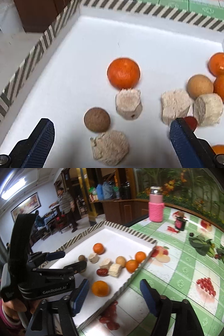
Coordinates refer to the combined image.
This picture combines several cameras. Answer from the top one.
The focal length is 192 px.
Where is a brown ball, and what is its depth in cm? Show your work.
Position in the image: (97, 119)
Edges: (83, 120), (110, 120)
Span in the image = 110 − 83 = 27 px
True span ≈ 2.3 cm
Depth = focal length × true span / span in the image = 192 × 2.3 / 27 = 16.4 cm
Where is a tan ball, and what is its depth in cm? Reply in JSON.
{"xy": [199, 86], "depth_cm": 17.0}
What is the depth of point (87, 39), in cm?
24.7
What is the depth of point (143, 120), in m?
0.171
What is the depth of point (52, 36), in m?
0.213
